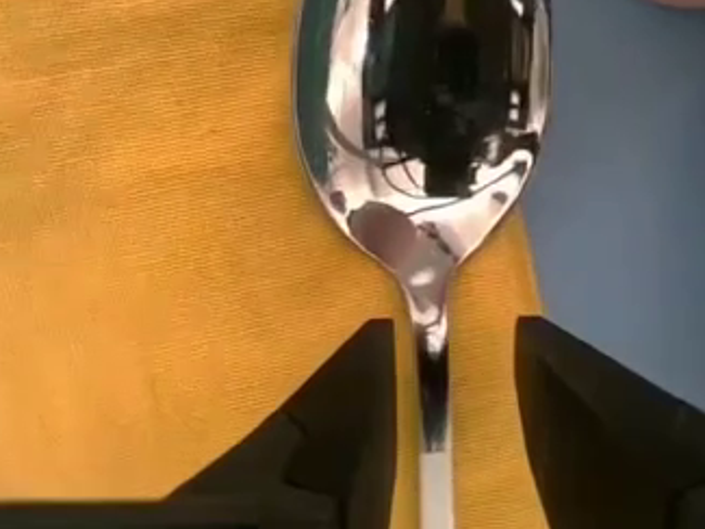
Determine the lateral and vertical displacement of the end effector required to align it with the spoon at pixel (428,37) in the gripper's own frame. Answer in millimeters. 4 millimeters left, 45 millimeters up.
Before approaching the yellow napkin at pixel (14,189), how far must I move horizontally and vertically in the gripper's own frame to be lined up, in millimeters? 67 millimeters left, 23 millimeters up.
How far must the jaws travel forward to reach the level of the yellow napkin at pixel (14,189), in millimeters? 6 millimeters.
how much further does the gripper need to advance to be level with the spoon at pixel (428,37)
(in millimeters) 11 millimeters.
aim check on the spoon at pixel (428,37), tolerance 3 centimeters No.
